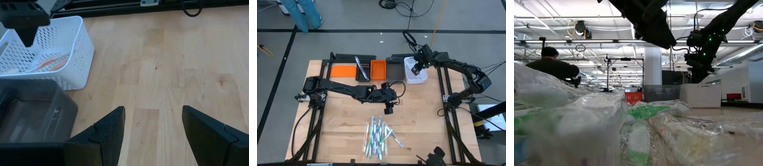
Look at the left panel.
the grey bin at (31, 115) from gripper fingertips (mm): 328
